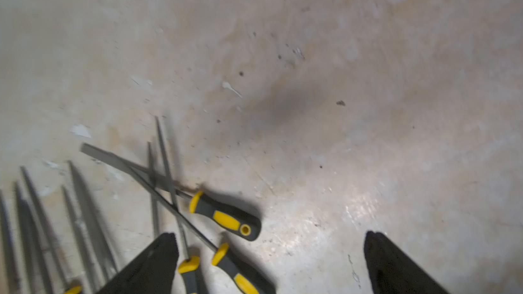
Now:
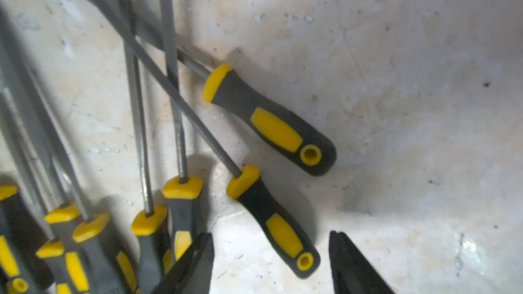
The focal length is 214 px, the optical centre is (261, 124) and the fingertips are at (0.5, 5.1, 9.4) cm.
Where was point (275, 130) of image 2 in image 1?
[225, 220]
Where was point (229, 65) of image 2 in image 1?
[201, 191]
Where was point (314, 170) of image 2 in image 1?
[249, 238]
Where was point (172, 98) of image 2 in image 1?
[176, 216]
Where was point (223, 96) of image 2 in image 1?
[199, 208]
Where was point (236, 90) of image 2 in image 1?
[202, 203]
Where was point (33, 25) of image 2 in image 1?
[99, 188]
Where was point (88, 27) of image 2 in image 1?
[126, 183]
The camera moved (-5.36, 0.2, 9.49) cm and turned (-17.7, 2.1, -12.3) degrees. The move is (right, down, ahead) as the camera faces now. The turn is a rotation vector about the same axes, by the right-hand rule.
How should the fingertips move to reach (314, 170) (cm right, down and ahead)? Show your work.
Match in image 1: (249, 238)
Lens distortion: small
Without the rotation = (249, 238) rotated by (17.7, -2.1, 12.3) degrees = (228, 159)
Disparity in x = 228 − 314 = -86 px
Pixels from centre = 228 − 261 = -33 px
Depth = (focal length × move right − pixels from centre × move ahead) ÷ disparity = (214 × (-5.36) − (-33) × 9.49) ÷ (-86) = (-1147.04 − (-313.17)) ÷ (-86) = -833.87 ÷ (-86) = 9.7 cm
Right of the camera = (x − centre x) × depth ÷ focal length = (314 − 261) × 9.7 ÷ 214 = 2.4 cm
Down from the camera = (y − centre y) × depth ÷ focal length = (170 − 124) × 9.7 ÷ 214 = 2.1 cm
Offset = (right, down, depth) − fingertips = (2.4, 2.1, 9.7) − (0.5, 5.1, 9.4) = (1.9, -3.0, 0.3) cm
Between the fingers? no
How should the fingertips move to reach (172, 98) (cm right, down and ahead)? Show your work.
Match in image 1: (176, 216)
Lens distortion: small, but non-square pixels can throw off triangulation
Depth ≈ 9.3 cm
Right of the camera = (x − centre x) × depth ÷ focal length = (172 − 261) × 9.3 ÷ 214 = -3.9 cm
Down from the camera = (y − centre y) × depth ÷ focal length = (98 − 124) × 9.3 ÷ 214 = -1.1 cm
Offset = (right, down, depth) − fingertips = (-3.9, -1.1, 9.3) − (0.5, 5.1, 9.4) = (-4.4, -6.2, -0.1) cm
Between the fingers? no
